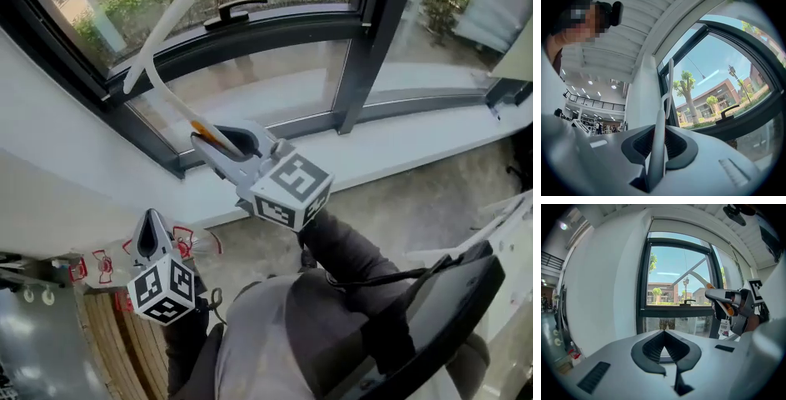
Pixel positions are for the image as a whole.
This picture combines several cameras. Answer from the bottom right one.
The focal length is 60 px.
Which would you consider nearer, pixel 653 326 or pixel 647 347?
pixel 647 347

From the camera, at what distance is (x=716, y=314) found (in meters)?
0.159

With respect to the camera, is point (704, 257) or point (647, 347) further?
point (704, 257)

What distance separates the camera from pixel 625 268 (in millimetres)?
290

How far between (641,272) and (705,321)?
0.936 m

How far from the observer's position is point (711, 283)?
23.42 inches

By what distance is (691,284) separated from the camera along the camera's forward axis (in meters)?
0.639

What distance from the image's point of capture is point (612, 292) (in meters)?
0.222

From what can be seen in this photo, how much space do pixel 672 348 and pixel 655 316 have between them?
0.456 meters

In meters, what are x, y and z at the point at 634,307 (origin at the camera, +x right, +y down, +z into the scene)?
(-0.237, 0.051, 0.454)

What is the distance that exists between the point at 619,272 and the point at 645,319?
0.501 meters

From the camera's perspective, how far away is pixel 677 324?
62.3 cm

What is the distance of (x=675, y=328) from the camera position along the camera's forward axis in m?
0.623

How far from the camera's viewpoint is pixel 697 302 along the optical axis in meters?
0.642

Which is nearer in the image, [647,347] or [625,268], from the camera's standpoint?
[647,347]

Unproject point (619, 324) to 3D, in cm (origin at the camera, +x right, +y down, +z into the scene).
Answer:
(-24.8, 13.0, 27.0)

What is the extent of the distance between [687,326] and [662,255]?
93.1 cm
